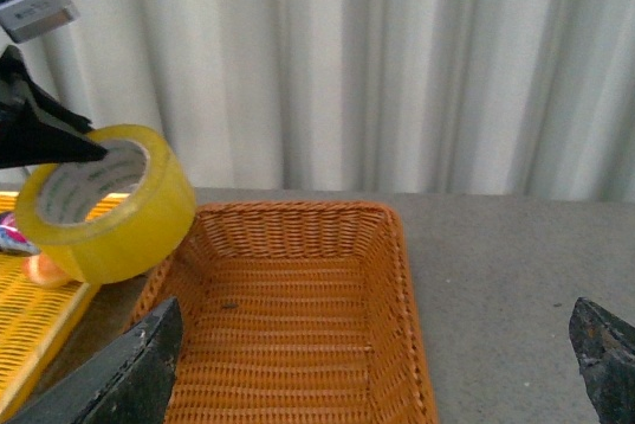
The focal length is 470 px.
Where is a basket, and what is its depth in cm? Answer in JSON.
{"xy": [302, 384], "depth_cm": 40.1}
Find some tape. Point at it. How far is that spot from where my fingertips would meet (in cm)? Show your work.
Where the fingertips would meet: at (365, 309), depth ≈ 10.0 cm
Tape: at (110, 248), depth ≈ 30.0 cm
Forward = object depth - fingertip depth = 30.0 - 10.0 = 20.0 cm
Right of the fingertips ≈ -14.7 cm
Down from the fingertips ≈ 0.6 cm
Total distance = √(forward² + right² + down²) = √(20.0² + (-14.7)² + 0.6²) = 24.8 cm
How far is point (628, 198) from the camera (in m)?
0.705
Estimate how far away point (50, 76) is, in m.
0.664
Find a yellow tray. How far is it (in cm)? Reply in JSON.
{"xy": [11, 325], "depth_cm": 46.9}
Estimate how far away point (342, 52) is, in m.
0.624
